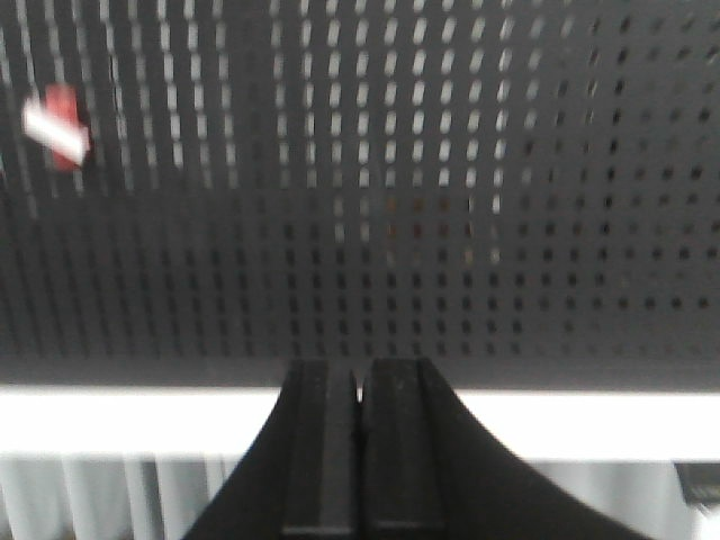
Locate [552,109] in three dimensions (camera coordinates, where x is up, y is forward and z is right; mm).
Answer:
(82, 319, 110)

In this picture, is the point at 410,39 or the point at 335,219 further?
the point at 335,219

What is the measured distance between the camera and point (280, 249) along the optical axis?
1.152ft

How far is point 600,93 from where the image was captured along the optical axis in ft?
1.036

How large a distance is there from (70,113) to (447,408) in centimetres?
31.3

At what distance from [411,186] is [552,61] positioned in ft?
0.341

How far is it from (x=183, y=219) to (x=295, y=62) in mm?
119

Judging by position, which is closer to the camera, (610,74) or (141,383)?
(610,74)

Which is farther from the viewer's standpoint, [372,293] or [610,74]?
[372,293]

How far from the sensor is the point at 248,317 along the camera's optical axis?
0.366 metres

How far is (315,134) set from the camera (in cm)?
32.9

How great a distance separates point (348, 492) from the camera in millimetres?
73

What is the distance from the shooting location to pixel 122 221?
1.154 feet

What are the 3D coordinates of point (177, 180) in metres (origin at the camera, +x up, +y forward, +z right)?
(0.044, 0.342, -0.111)

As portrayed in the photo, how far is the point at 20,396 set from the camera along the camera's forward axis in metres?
0.395

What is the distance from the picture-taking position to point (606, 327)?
1.166 feet

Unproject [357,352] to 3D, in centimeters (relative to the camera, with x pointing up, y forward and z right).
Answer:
(-6.6, 36.9, -0.2)

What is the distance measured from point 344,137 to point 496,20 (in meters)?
0.105

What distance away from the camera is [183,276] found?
1.182 feet

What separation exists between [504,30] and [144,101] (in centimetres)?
20.9

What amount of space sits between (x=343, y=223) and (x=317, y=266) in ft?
0.108

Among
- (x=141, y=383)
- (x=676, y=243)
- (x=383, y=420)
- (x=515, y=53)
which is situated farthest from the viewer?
(x=141, y=383)

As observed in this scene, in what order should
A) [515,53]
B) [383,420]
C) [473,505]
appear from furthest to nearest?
1. [515,53]
2. [383,420]
3. [473,505]
